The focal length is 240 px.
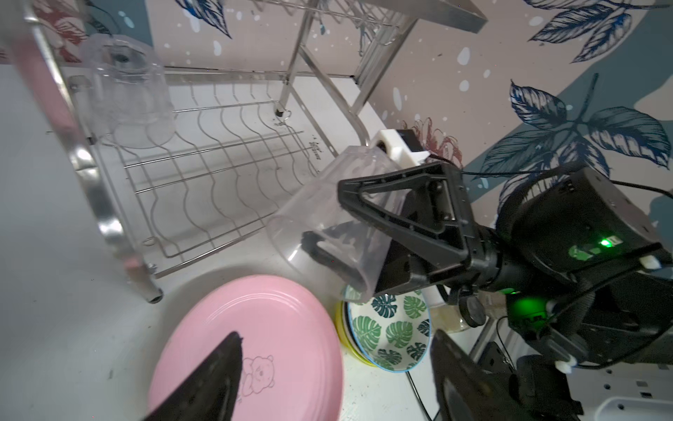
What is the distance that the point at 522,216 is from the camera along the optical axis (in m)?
0.181

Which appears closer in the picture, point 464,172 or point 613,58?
point 613,58

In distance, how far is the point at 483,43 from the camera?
536mm

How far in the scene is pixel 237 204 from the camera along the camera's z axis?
0.377m

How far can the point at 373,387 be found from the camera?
1.124 ft

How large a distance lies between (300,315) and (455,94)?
24.10 inches

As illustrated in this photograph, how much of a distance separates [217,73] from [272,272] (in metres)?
0.398

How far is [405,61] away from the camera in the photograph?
684mm

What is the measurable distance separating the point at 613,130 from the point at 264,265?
651mm

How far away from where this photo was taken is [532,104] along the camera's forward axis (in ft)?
1.643

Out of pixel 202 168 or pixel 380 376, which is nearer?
pixel 380 376

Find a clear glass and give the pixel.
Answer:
(309, 204)

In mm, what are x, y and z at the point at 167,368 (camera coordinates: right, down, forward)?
(-158, 143, 222)

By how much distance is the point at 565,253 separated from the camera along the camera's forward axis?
0.162m

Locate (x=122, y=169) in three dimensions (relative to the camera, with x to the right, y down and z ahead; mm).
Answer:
(-293, -45, 325)

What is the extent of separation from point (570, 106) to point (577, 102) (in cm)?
1.1

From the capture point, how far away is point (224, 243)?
0.342 m

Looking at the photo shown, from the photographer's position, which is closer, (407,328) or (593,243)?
(593,243)
